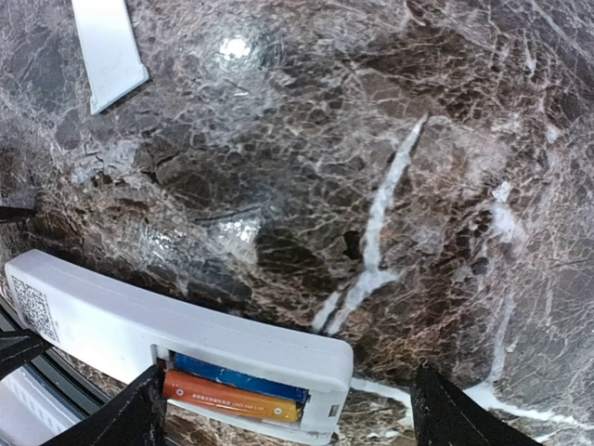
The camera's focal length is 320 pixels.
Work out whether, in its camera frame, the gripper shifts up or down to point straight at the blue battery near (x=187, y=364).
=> up
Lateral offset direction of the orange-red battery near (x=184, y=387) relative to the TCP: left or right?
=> left
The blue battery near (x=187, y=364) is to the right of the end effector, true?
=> no
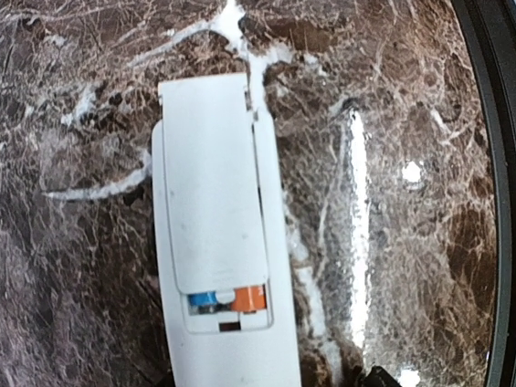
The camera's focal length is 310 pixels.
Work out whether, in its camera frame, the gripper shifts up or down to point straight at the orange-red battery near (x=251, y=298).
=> up
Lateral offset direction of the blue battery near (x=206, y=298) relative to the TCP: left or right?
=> left
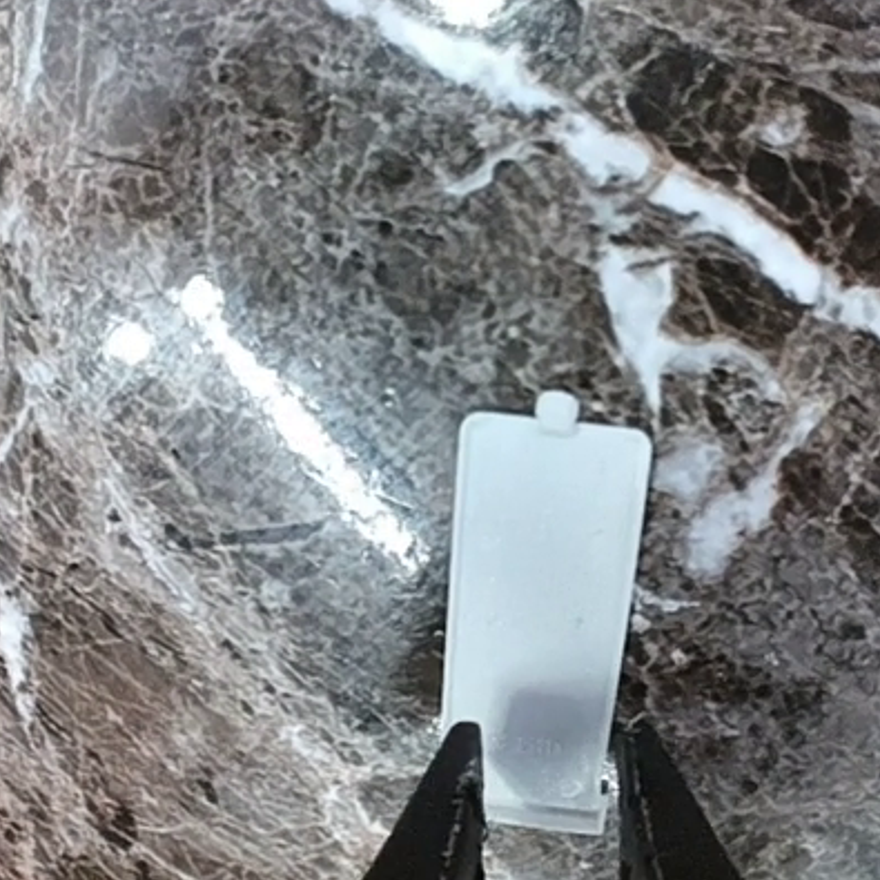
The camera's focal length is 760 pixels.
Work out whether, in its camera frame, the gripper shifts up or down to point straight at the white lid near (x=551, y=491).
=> up
